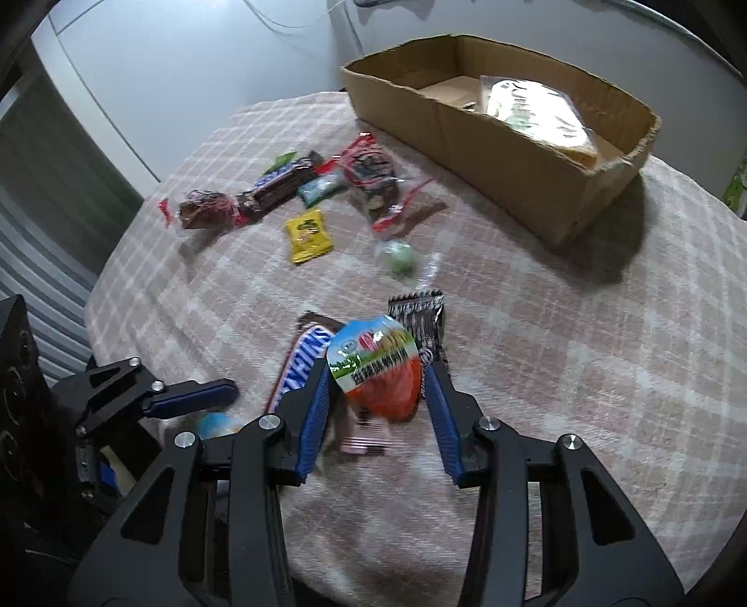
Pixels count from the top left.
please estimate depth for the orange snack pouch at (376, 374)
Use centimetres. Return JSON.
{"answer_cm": 11.4}
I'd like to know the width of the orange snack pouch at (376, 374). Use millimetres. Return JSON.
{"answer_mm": 37}
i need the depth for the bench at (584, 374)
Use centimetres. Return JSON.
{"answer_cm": 11.1}
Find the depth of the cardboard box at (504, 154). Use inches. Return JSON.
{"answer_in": 5.1}
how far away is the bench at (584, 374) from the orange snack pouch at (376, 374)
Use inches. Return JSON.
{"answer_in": 4.1}
